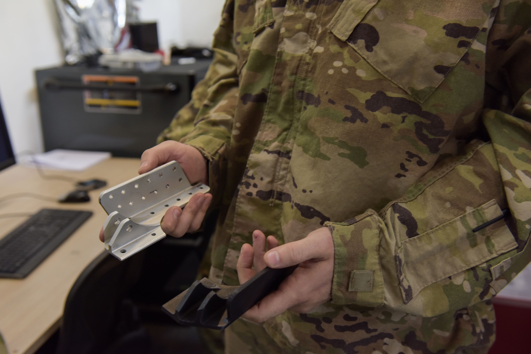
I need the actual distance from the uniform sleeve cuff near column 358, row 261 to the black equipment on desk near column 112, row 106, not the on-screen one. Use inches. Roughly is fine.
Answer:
40
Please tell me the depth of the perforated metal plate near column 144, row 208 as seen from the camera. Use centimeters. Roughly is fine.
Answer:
65
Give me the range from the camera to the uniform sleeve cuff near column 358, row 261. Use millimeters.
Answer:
580
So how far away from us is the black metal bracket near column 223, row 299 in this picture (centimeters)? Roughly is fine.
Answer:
54
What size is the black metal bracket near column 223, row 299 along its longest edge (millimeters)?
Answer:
166
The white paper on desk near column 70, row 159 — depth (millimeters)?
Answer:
1358
